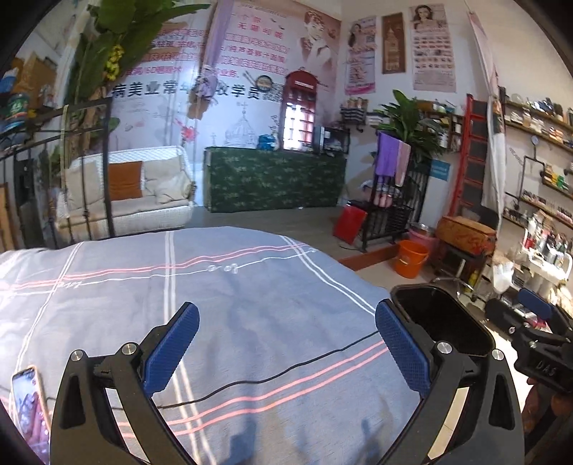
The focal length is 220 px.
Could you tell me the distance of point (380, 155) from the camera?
1402mm

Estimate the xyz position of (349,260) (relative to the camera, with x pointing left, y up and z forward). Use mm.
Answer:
(-471, -149, 1631)

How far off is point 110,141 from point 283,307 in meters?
2.677

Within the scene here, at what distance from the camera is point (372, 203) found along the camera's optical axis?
1592 mm

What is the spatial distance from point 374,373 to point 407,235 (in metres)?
2.137

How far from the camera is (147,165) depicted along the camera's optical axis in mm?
1494

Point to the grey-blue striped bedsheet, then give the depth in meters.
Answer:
[233, 304], 0.338 meters

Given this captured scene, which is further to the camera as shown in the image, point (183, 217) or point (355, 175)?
point (355, 175)

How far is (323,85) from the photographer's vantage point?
269.9cm

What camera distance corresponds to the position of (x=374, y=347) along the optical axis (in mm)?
256

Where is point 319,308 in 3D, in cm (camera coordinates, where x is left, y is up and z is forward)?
(-5.2, -10.8, 33.7)

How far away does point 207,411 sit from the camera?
157 millimetres

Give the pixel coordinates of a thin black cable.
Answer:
[269, 379]

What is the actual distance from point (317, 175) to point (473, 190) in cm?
191.0

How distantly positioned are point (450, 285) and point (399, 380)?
1.876 m

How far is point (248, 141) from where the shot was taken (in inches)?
101.28

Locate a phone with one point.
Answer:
[30,411]

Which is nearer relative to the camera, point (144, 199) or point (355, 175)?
point (144, 199)

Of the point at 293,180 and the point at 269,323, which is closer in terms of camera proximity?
the point at 269,323

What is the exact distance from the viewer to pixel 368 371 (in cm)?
22.0
